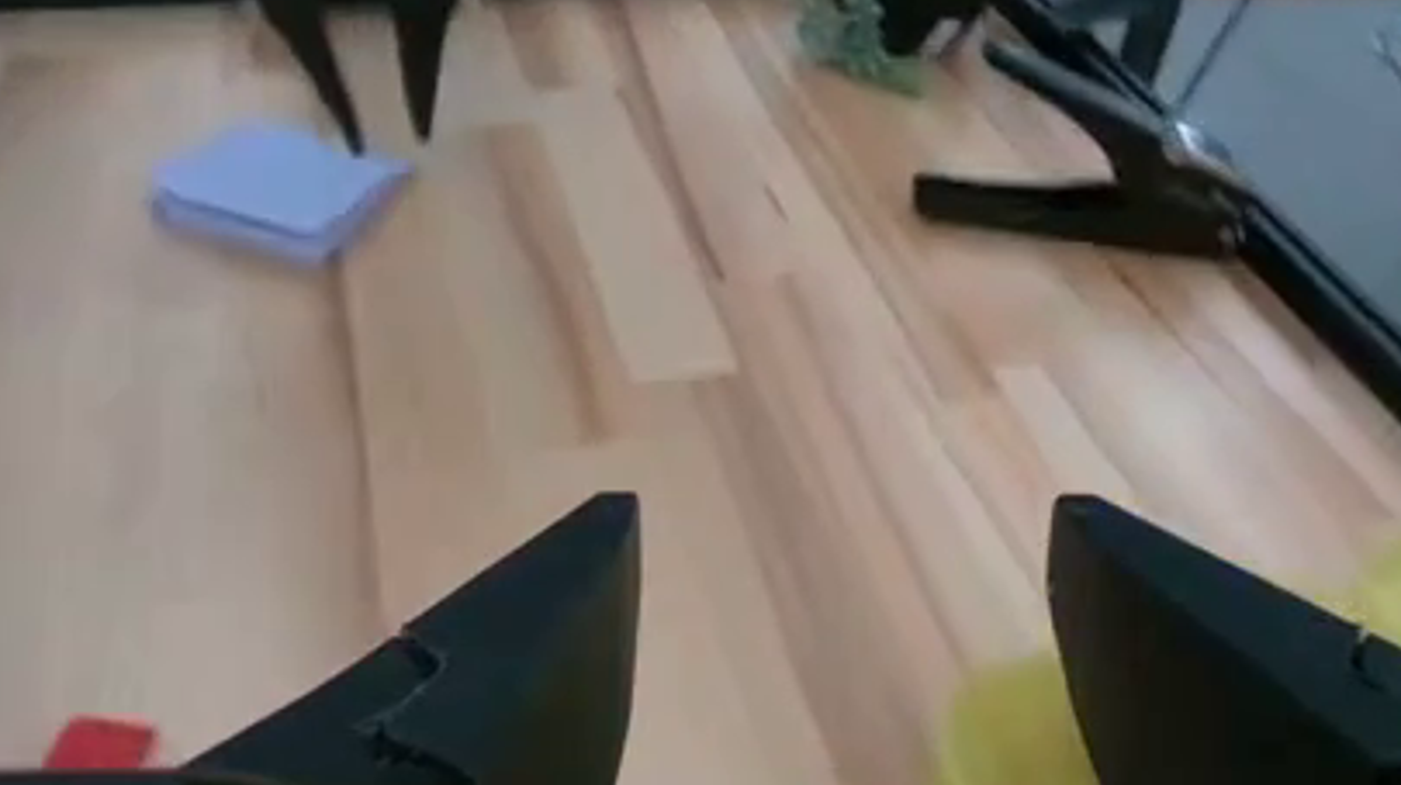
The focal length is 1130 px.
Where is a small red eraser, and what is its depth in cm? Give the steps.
Location: (105, 741)
Edge pixels: (53, 743), (153, 743)
Size in the image = 153 - 53 = 100 px
Physical size ≈ 2.4 cm
Distance from the camera = focal length × physical size / size in the image = 1130 × 2.4 / 100 = 27.1 cm
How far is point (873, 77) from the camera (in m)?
0.59
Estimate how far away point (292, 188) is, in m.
0.44
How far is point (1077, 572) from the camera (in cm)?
10.0
